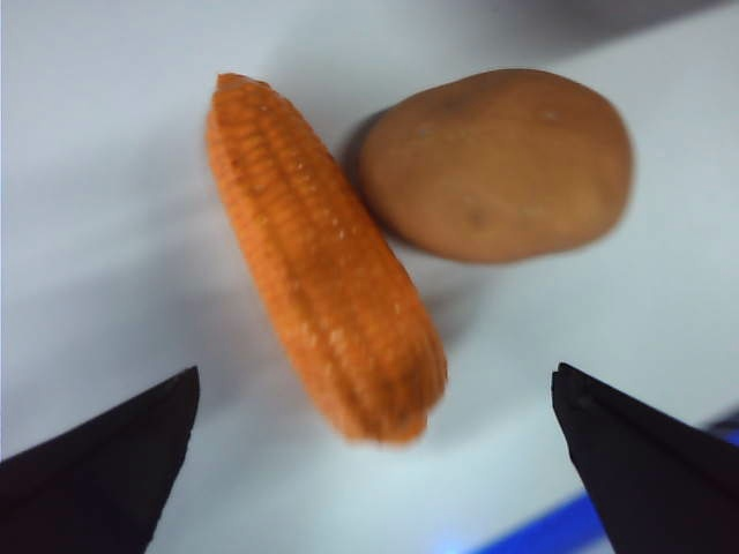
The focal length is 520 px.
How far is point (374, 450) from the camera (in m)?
0.207
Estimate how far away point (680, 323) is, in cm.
23.1
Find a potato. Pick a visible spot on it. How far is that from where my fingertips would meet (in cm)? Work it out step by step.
Where the fingertips would meet: pixel (378, 383), depth: about 13.3 cm
Potato: pixel (495, 162), depth: about 15.5 cm
Forward = object depth - fingertip depth = 15.5 - 13.3 = 2.2 cm
Right of the fingertips: about 3.5 cm
Down from the fingertips: about -6.1 cm
Total distance = sqrt(forward^2 + right^2 + down^2) = sqrt(2.2^2 + 3.5^2 + (-6.1)^2) = 7.4 cm
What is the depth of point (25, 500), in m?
0.074
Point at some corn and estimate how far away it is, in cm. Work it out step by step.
Pixel: (322, 254)
Opposite edges: (227, 74), (411, 441)
Span in pixels = sqrt((411 - 227)^2 + (441 - 74)^2) = 411 px
True span: about 13.3 cm
Depth = focal length * true span / span in pixels = 520 * 13.3 / 411 = 16.8 cm
